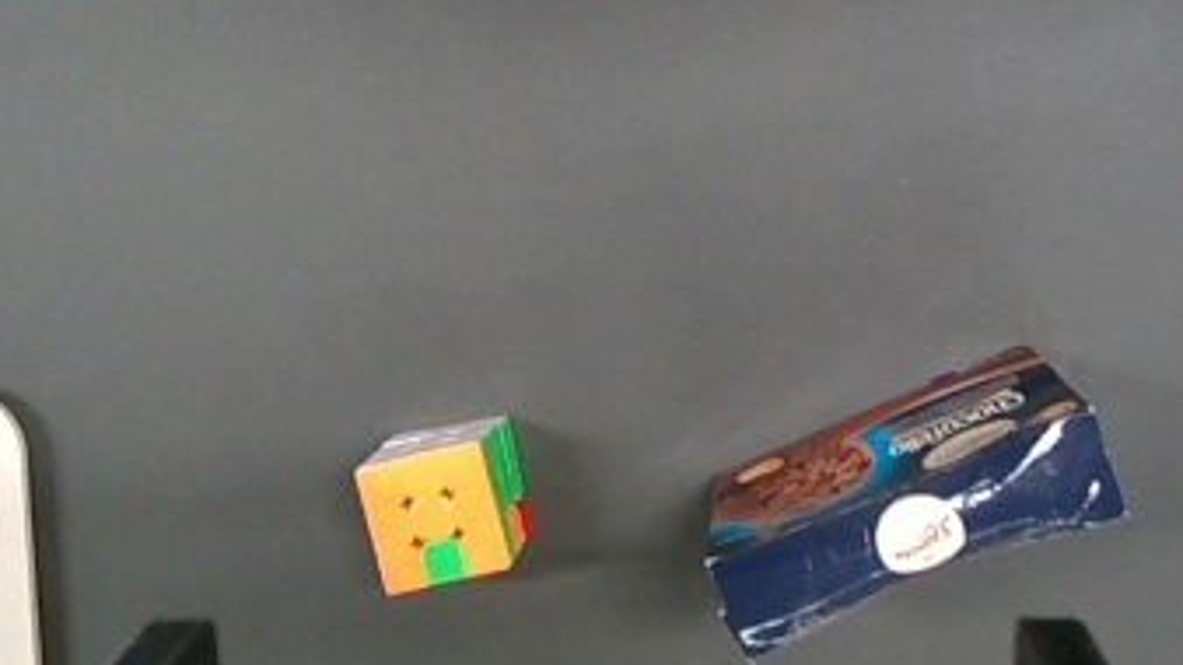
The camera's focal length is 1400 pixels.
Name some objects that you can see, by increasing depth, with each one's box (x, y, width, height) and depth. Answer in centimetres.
blue cookie box: [707, 402, 417, 260]; 52.3 cm
rubik's cube: [354, 416, 178, 179]; 56.1 cm

